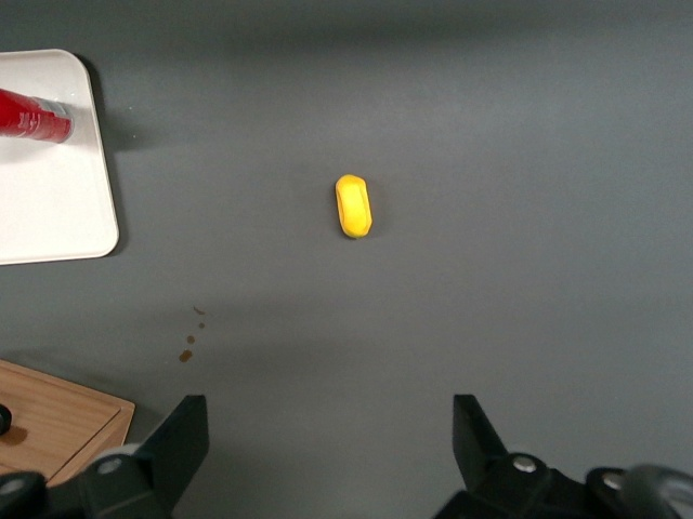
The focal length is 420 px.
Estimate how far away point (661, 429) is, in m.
0.67
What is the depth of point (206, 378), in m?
0.62
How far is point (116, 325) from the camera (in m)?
0.60
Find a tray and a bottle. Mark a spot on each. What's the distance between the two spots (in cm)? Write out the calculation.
Tray: pixel (54, 205), depth ≈ 55.9 cm
Bottle: pixel (34, 116), depth ≈ 45.7 cm
Gap in the image plane ≈ 10.0 cm
Depth gap = 55.9 − 45.7 = 10.2 cm
Distance = √(gap in the image plane² + depth gap²) = √(10.0² + 10.2²) = 14.3 cm
